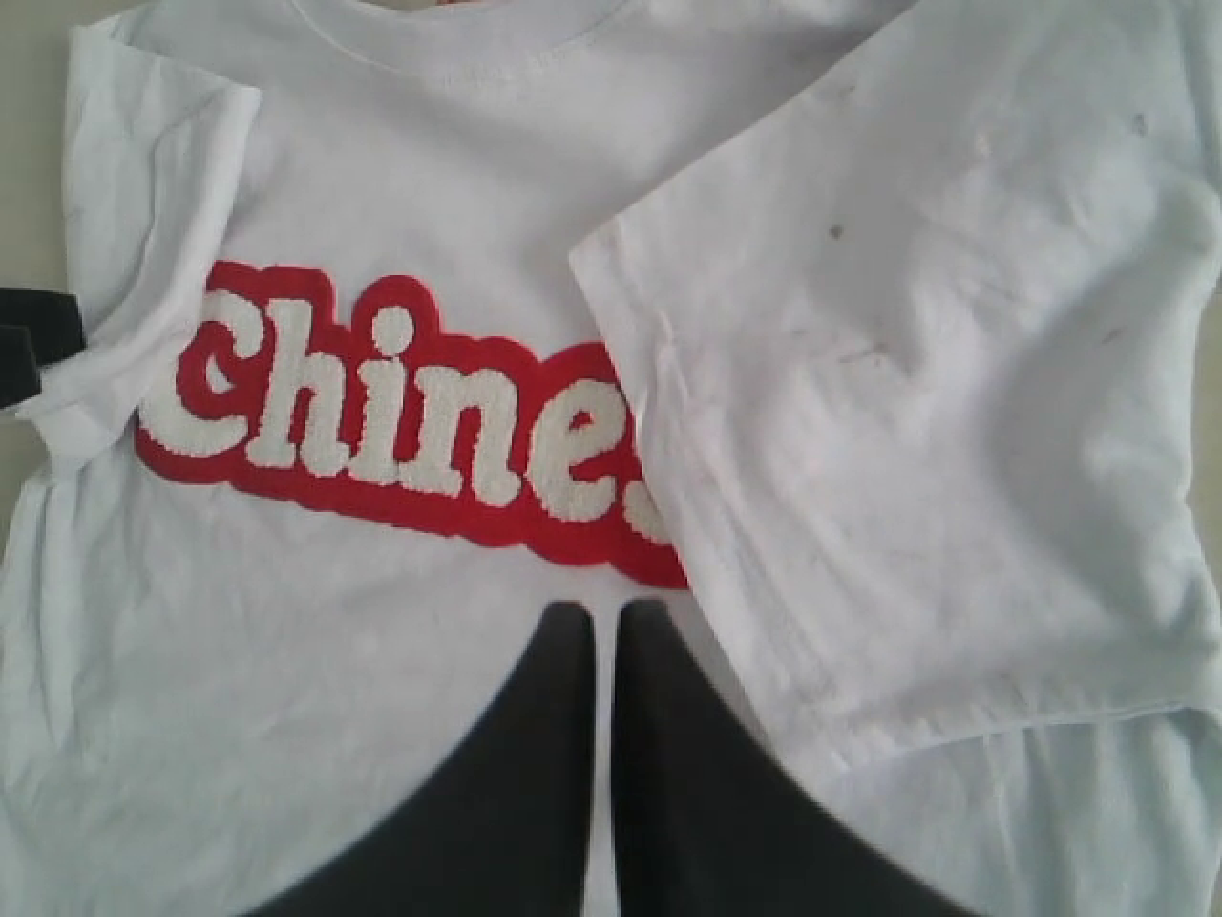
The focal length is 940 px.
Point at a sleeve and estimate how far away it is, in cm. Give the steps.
Location: (898, 323)
Endpoints: (623, 387), (1190, 387)
Size in the image = 1190 - 623 = 567 px
Real size ≈ 14.3 cm
Depth = focal length × real size / size in the image = 940 × 14.3 / 567 = 23.7 cm
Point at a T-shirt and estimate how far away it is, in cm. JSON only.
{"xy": [346, 438], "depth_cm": 34.4}
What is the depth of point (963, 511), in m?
0.235
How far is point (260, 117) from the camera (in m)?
0.382
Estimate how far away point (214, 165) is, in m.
0.393
